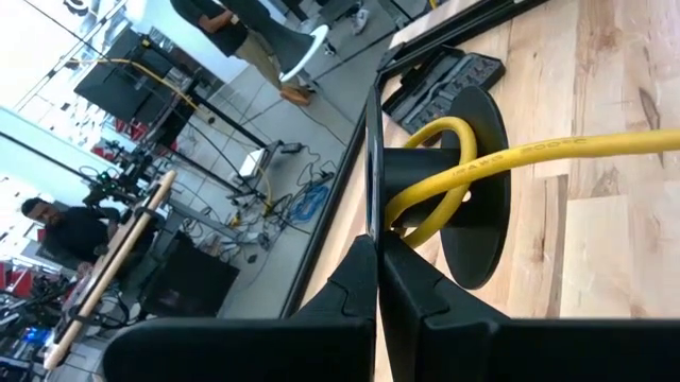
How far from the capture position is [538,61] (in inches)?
18.05

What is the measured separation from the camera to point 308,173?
2.644 metres

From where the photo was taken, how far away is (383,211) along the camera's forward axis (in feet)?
0.325

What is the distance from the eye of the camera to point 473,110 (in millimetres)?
115

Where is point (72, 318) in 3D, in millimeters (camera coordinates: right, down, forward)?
(-1464, 677, 1846)

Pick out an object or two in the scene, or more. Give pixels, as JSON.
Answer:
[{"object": "yellow cord", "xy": [499, 159]}]

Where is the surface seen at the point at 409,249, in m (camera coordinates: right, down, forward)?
(0.018, 0.015, 0.094)

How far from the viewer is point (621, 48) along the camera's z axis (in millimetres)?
379

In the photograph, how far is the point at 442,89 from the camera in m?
0.543

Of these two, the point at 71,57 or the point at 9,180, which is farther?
the point at 71,57

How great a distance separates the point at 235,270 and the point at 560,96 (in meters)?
2.484

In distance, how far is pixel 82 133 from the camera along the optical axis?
352.9cm

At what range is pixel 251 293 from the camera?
226.5cm

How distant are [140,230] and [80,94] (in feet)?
3.363

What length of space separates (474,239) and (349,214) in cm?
46.2

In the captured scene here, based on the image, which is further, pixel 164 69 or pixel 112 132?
pixel 112 132

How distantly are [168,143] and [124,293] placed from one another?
109.4 cm

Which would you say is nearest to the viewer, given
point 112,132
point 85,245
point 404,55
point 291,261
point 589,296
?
point 589,296
